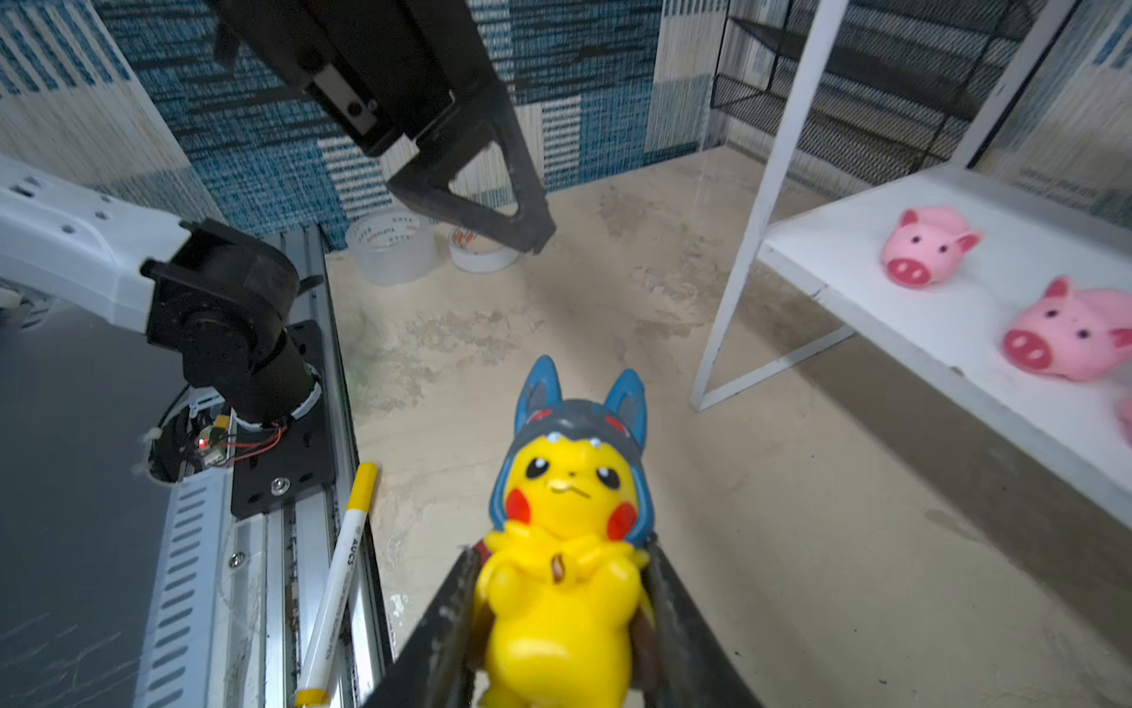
Q: Need the toy @ (933, 237)'s length.
(A) 1.3 centimetres
(B) 4.5 centimetres
(C) 2.4 centimetres
A: B
Q: What's the depth of the toy @ (933, 237) in this frame?
(A) 13.3 centimetres
(B) 19.0 centimetres
A: B
